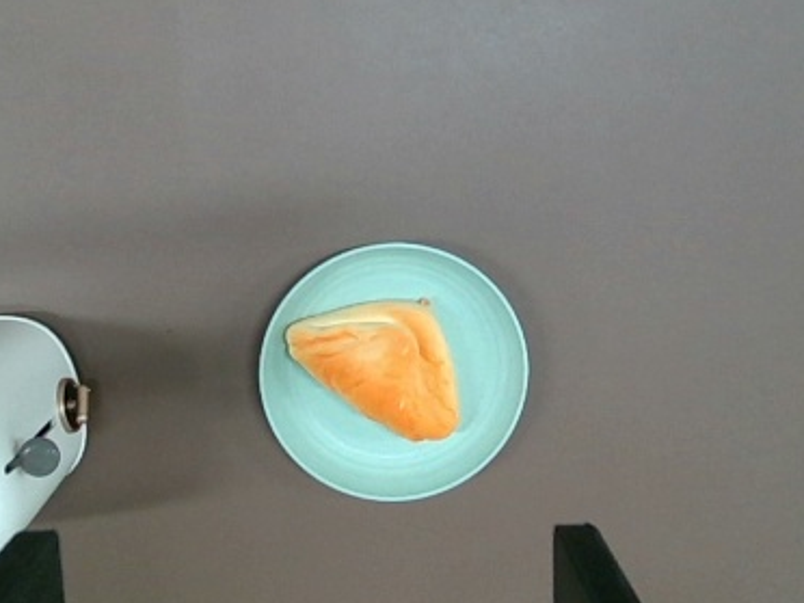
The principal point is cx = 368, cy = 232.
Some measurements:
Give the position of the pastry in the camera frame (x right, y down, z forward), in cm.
(0.9, 9.6, 59.2)
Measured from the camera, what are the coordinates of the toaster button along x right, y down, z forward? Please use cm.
(-20.1, 13.6, 50.2)
